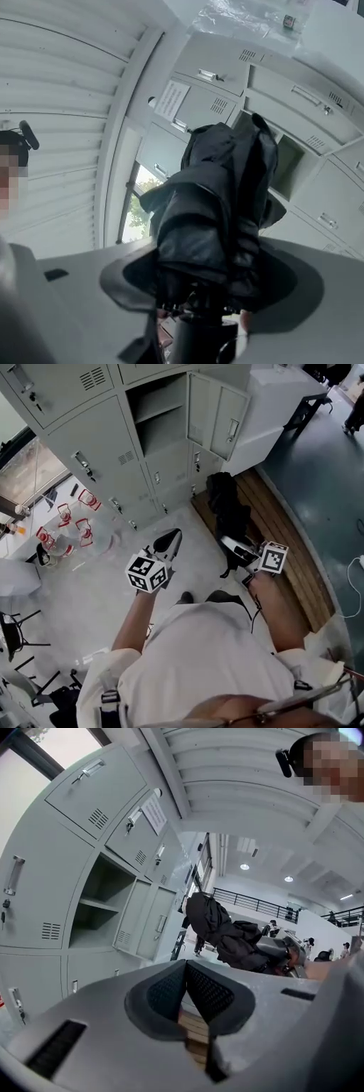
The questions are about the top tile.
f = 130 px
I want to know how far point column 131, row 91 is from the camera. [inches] ~52.7 inches
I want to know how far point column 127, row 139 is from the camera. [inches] ~64.6 inches
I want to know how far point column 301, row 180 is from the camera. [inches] ~18.2 inches
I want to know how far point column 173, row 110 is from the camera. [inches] ~26.3 inches
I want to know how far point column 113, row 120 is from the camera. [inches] ~57.7 inches
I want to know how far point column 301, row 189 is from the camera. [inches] ~17.2 inches
